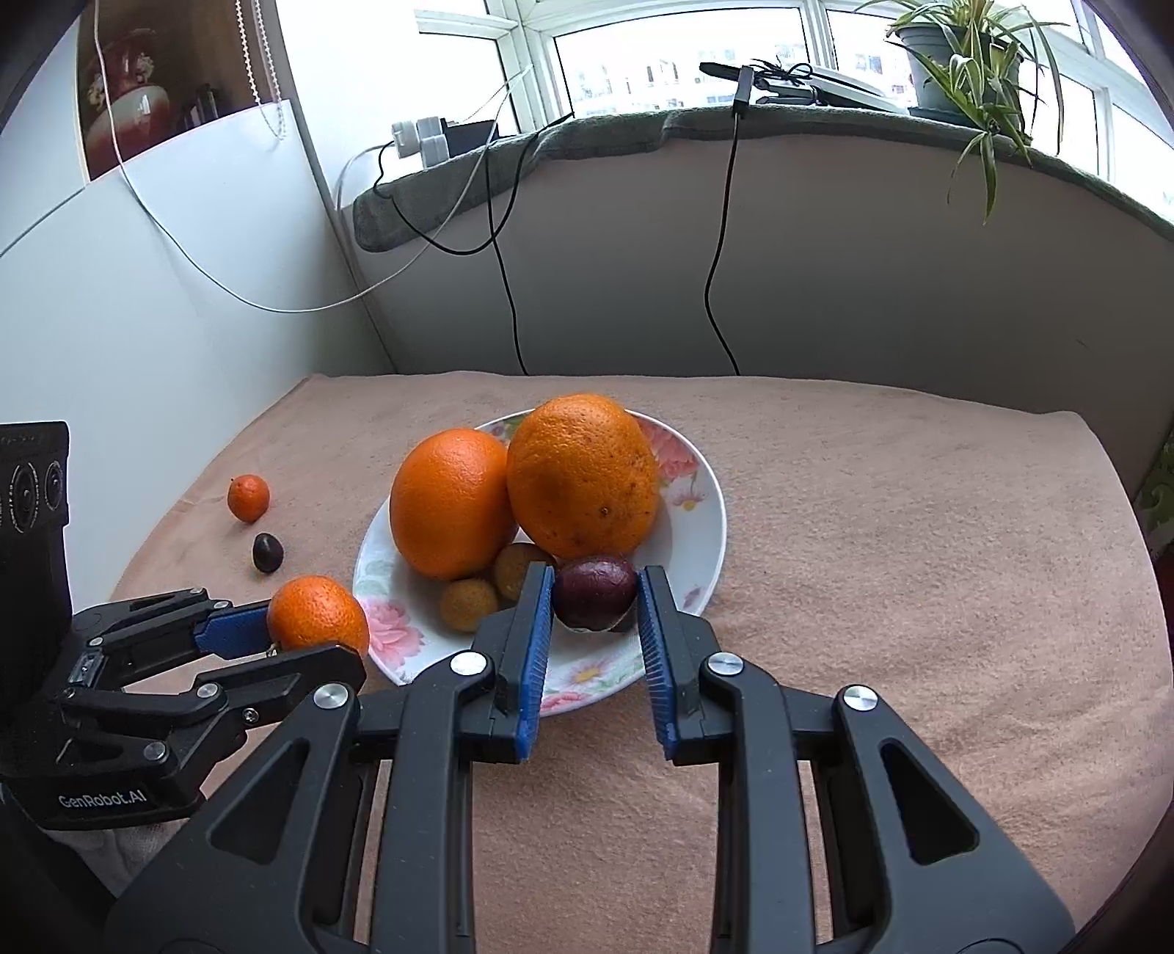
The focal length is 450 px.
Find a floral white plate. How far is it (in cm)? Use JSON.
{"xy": [593, 667], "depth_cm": 15.4}
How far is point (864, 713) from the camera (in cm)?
6.0
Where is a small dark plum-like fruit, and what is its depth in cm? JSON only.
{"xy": [593, 594], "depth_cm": 11.1}
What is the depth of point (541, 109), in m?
0.907
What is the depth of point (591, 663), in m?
0.157
